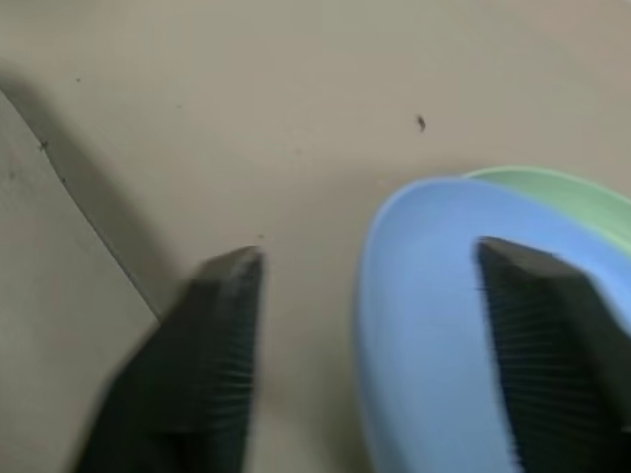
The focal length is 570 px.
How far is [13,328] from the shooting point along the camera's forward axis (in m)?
0.147

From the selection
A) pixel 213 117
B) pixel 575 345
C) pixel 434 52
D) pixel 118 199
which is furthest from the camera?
pixel 434 52

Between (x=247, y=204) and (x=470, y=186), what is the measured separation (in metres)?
0.084

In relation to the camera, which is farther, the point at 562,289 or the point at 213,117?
the point at 213,117

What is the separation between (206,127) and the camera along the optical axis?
0.223m

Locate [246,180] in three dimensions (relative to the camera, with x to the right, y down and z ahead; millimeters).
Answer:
(-26, -21, 211)

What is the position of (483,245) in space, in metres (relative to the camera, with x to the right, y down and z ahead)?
(0.029, 0.001, 0.098)

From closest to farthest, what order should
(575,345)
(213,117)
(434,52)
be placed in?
1. (575,345)
2. (213,117)
3. (434,52)

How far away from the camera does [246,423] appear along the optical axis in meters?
0.080

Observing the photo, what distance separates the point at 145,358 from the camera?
0.225 feet

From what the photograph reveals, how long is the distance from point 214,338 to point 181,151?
15.1 cm

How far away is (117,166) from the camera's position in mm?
195

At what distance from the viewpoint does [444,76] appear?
0.310 m

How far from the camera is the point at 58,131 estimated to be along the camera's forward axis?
0.196 metres

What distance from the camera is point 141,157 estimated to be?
201mm

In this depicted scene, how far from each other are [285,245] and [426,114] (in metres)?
0.126

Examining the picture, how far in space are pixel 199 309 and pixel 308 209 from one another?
0.452ft

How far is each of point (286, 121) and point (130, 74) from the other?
0.066 meters

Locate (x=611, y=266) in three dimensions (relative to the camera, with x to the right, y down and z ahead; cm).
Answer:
(12.7, 1.3, 24.1)

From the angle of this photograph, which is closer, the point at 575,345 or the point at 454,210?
the point at 575,345

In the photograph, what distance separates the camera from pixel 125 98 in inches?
8.59

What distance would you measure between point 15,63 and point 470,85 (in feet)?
0.738

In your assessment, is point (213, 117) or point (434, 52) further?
point (434, 52)
